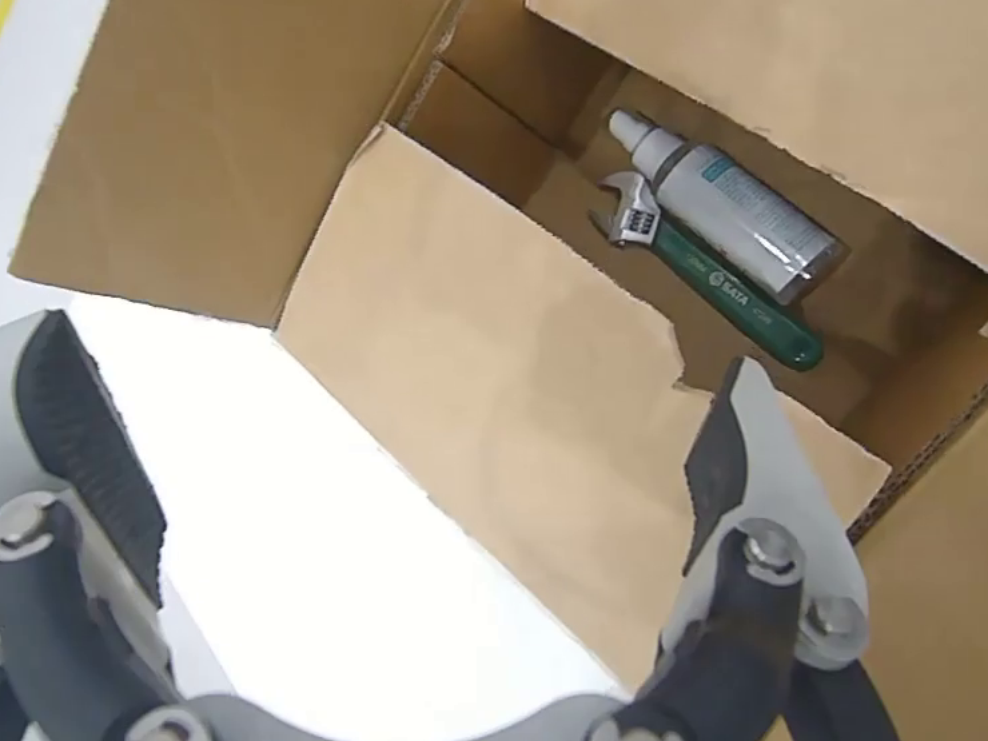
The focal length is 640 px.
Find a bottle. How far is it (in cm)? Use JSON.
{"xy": [751, 224], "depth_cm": 32.4}
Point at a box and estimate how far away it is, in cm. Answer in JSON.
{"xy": [323, 127], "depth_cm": 27.9}
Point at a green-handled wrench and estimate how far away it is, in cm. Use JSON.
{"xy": [638, 220], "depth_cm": 38.0}
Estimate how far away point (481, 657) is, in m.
0.435
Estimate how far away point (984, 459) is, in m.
0.175
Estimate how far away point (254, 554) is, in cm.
54.5
